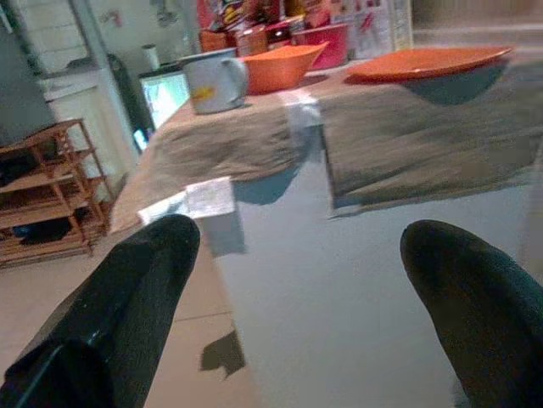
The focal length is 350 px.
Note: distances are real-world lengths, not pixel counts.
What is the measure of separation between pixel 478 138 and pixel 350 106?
20.6 cm

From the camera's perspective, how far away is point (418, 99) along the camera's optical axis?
0.475 m

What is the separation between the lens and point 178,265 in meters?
0.089

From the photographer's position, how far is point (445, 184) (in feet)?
1.806

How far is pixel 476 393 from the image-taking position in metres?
0.073

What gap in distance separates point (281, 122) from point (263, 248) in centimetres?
22.3

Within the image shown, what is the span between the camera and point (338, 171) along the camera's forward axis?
1.657 ft

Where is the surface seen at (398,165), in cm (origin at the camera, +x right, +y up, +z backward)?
(18.1, 5.7, -51.9)

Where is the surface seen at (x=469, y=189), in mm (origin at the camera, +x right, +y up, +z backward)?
(313, 21, -562)

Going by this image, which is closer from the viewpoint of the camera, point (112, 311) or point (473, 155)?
point (112, 311)

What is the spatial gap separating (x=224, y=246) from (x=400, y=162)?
31.2 cm

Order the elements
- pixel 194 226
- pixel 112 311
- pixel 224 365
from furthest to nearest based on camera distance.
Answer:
pixel 224 365 > pixel 194 226 > pixel 112 311

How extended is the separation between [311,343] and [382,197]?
13.92 inches

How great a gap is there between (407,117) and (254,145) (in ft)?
0.721

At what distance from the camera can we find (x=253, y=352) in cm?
71.2

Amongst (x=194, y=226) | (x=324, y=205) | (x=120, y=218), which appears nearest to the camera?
(x=194, y=226)

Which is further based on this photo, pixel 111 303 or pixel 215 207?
pixel 215 207

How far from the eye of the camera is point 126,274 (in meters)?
0.067

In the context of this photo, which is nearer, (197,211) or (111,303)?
(111,303)

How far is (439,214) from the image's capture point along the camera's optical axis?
1.916 feet

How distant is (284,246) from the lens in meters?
0.592

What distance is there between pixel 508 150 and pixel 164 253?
1.956ft

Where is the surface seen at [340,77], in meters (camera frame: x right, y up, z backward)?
(0.108, 0.214, -0.591)
